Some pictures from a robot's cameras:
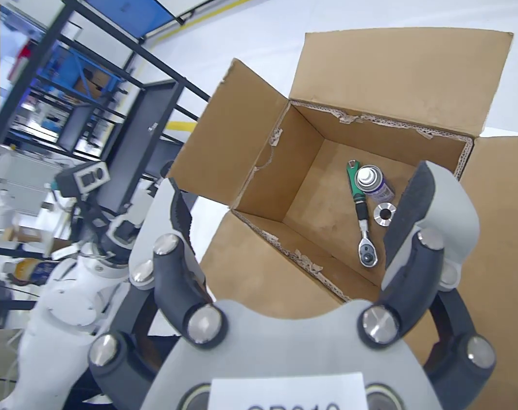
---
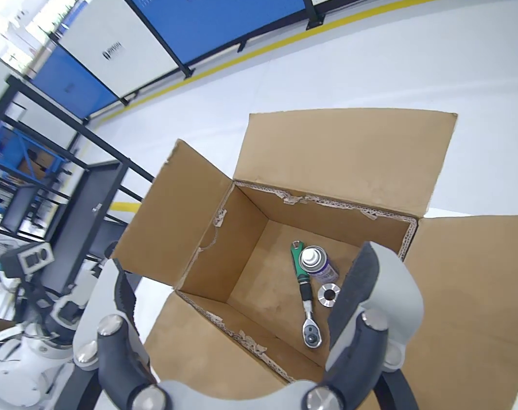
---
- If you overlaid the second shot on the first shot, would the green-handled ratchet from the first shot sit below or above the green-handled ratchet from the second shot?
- above
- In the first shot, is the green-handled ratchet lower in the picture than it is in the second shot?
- no
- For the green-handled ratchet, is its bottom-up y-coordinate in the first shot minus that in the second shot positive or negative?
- positive
